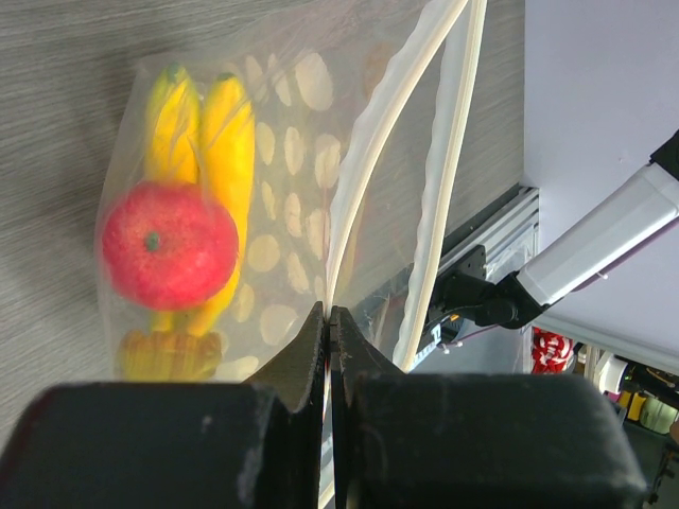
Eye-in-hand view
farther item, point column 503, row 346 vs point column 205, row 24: point column 503, row 346
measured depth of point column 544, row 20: 63 centimetres
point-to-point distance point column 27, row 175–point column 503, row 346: 82 centimetres
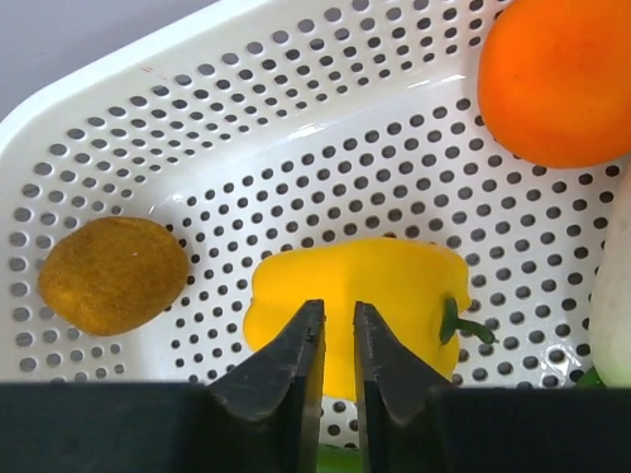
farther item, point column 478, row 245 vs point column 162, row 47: point column 478, row 245
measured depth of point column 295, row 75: 23 centimetres
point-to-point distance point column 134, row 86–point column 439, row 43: 14 centimetres
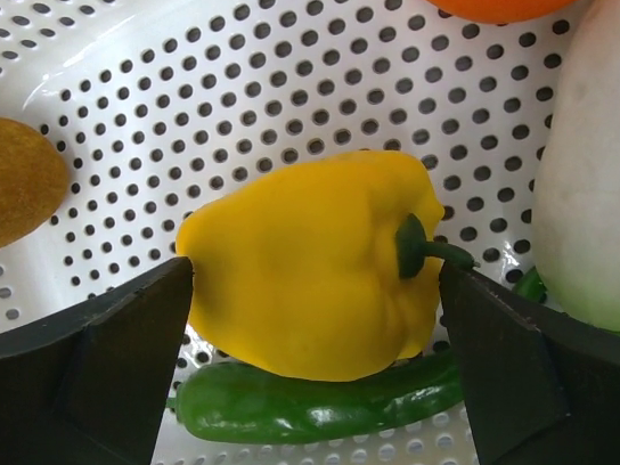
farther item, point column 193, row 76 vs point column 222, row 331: point column 193, row 76
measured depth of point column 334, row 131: 18 centimetres
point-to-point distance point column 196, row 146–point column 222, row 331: 9 centimetres
